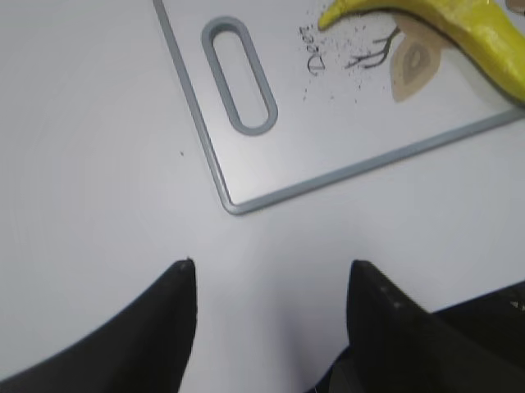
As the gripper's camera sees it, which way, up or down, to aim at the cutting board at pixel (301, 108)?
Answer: Up.
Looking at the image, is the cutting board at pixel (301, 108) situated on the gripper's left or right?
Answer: Right.
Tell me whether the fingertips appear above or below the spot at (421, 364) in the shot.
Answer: Above.
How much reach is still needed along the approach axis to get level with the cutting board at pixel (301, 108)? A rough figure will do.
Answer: 227 mm.
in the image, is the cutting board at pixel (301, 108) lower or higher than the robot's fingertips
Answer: Higher.
